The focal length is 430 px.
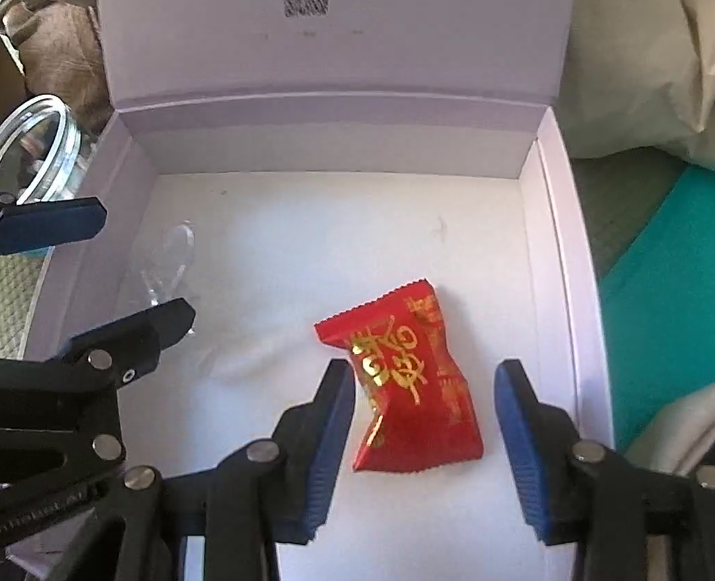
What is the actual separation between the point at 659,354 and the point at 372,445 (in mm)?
145

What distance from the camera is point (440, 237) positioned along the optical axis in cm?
20.1

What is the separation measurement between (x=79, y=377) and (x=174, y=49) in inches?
5.88

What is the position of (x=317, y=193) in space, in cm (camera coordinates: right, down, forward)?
(-2.1, -5.0, 21.5)

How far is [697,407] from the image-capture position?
12.1 cm

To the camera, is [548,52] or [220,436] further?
[220,436]

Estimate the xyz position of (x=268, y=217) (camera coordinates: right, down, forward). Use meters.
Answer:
(-0.046, -0.036, 0.212)

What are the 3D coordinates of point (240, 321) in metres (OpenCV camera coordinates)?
(-0.054, 0.015, 0.192)

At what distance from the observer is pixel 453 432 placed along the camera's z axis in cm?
15.3

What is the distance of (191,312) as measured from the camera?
14.3 centimetres

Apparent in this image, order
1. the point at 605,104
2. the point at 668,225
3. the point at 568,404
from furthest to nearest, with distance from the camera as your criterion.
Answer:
the point at 668,225 > the point at 605,104 > the point at 568,404

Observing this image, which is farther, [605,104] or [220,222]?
[220,222]

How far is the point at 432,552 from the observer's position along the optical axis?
0.147 metres

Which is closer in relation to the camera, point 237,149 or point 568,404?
point 568,404

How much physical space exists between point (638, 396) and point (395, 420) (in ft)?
0.384

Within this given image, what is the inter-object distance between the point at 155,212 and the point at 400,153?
14.0 cm

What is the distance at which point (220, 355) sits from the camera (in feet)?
0.611

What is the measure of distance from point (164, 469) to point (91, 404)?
3.73 inches

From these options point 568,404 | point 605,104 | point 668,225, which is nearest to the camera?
point 568,404

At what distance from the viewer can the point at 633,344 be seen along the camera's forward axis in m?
0.173

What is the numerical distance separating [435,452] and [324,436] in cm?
7.9

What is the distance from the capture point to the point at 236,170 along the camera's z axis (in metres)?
0.224

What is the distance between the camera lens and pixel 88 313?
0.589 ft
